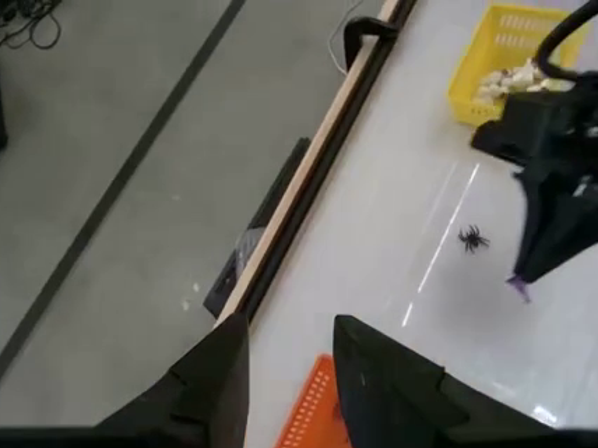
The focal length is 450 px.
> To point the jaws dead-on at the orange basket seen at (310, 440), how much should they move horizontally and vertically in the end effector's frame? In centimetres, please.
5.3 right, 29.7 down
> After going 20 cm forward, am I still short of the orange basket seen at (310, 440)? Return a boolean.
True
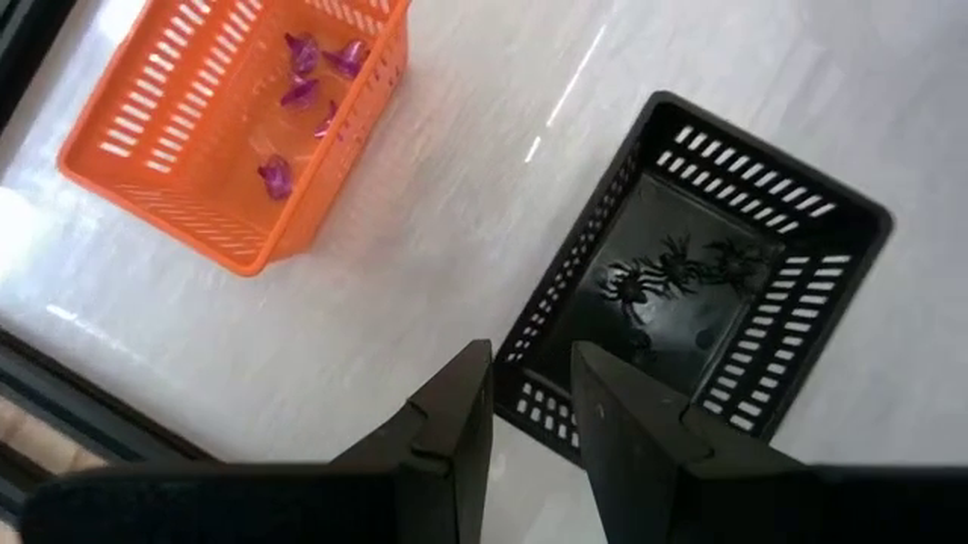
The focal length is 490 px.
> After going 20 cm forward, am I still short of the black tray seen at (696, 287)? Return a boolean.
False
